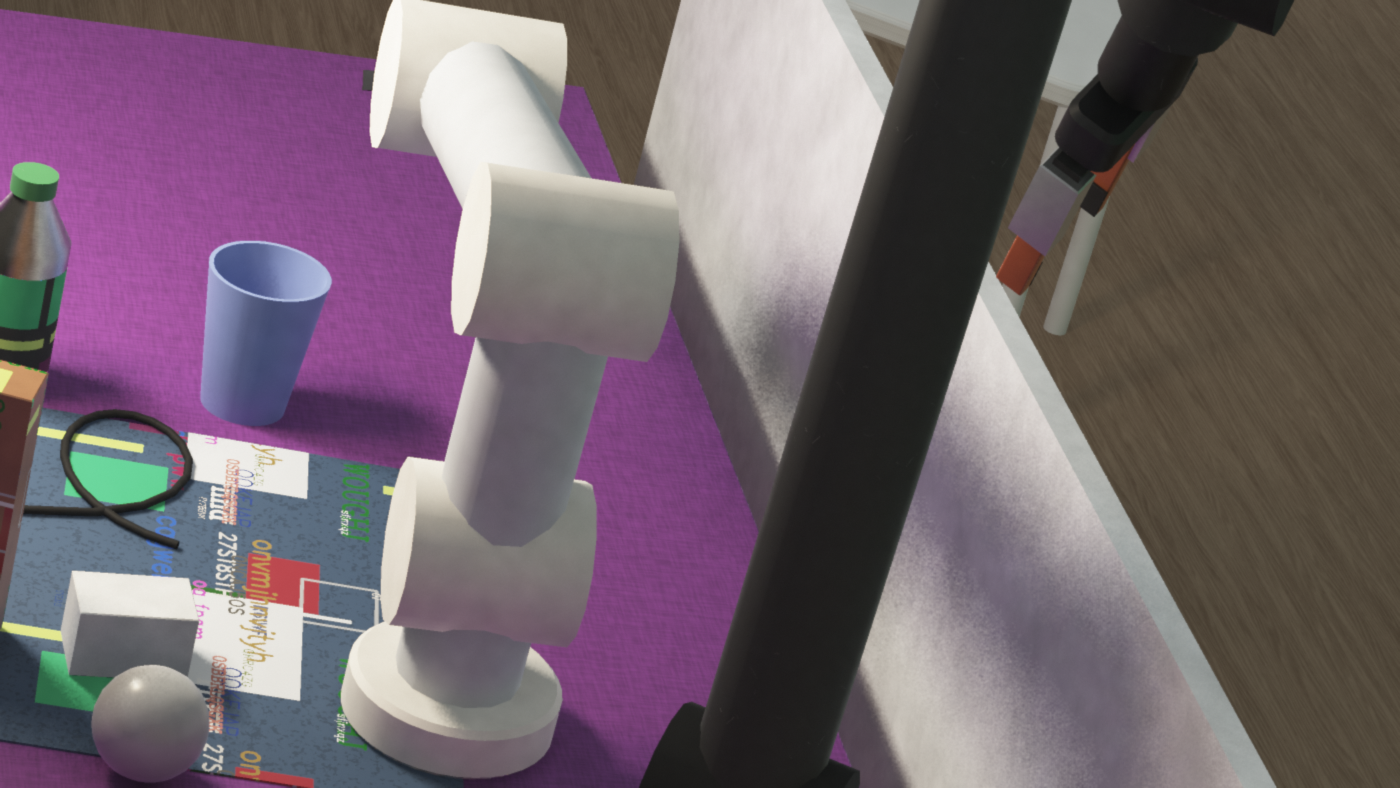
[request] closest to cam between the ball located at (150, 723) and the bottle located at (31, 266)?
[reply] The ball is the nearer one.
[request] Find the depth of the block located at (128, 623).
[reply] Looks like 2.27 m.
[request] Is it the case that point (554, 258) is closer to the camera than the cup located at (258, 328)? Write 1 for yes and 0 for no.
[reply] 1
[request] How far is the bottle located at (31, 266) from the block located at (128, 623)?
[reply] I get 0.33 m.
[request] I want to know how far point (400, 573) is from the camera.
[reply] Somewhere near 2.25 m.
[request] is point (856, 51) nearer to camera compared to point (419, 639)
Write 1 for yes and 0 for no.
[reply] 0
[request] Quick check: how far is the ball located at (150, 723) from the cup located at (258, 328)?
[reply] Looks like 0.44 m.
